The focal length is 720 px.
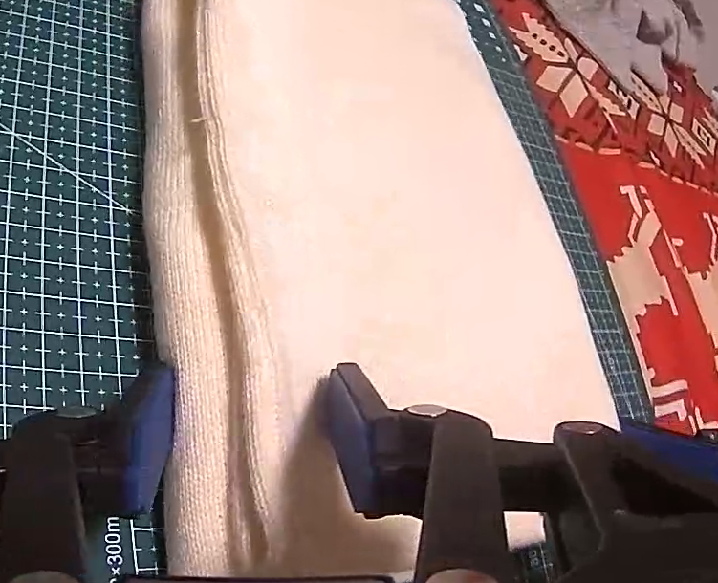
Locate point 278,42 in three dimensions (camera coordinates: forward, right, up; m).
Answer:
(0.198, -0.022, 0.072)

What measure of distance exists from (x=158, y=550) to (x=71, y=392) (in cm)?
4.5

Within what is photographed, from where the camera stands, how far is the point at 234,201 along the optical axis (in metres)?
0.169

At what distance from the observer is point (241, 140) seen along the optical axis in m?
0.177

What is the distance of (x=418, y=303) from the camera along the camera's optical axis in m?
0.192

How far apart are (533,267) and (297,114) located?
0.093 metres

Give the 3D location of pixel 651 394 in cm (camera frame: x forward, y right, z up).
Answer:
(31.8, 14.0, -5.1)

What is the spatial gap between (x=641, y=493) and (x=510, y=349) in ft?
0.394

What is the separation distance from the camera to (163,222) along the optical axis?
0.176m

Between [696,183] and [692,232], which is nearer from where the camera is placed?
[692,232]

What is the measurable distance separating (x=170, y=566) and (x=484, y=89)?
199mm

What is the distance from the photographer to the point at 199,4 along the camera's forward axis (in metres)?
0.190

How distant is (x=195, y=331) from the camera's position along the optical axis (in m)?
0.161

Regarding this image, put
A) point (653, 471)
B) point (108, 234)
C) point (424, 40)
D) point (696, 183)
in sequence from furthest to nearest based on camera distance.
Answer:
1. point (696, 183)
2. point (424, 40)
3. point (108, 234)
4. point (653, 471)

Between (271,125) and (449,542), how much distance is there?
13.7 cm

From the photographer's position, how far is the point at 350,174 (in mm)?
196

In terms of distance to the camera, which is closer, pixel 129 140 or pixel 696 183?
pixel 129 140

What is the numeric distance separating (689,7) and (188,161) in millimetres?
584

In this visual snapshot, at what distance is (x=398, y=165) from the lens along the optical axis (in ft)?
0.688

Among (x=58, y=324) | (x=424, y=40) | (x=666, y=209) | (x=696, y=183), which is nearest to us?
(x=58, y=324)

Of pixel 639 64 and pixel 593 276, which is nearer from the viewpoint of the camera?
pixel 593 276

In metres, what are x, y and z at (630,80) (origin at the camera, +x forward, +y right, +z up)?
(0.480, 0.203, 0.148)

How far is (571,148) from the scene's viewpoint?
14.87 inches
